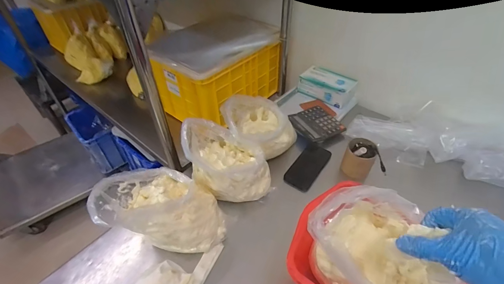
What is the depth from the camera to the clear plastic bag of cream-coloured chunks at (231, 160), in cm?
64.2
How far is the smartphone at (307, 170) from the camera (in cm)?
78.7
